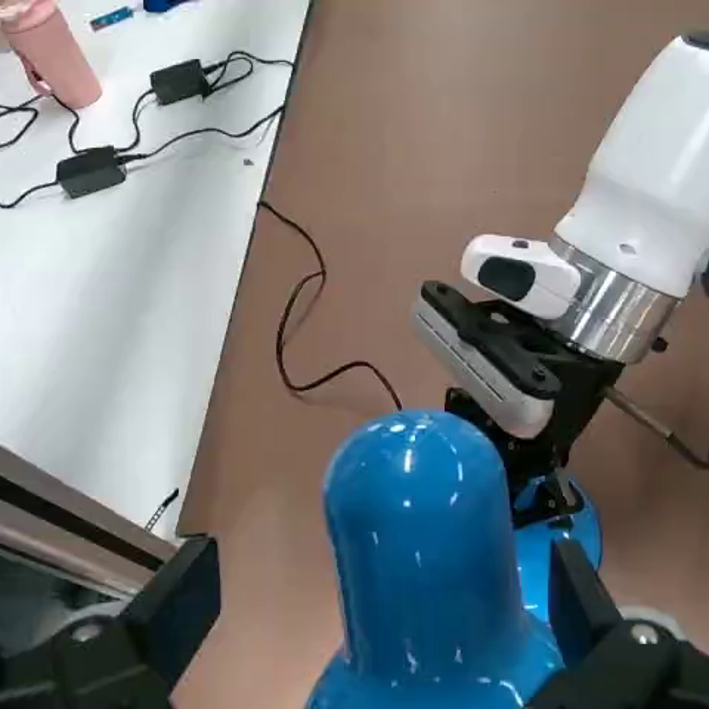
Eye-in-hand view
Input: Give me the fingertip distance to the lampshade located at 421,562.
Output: 1.1 centimeters
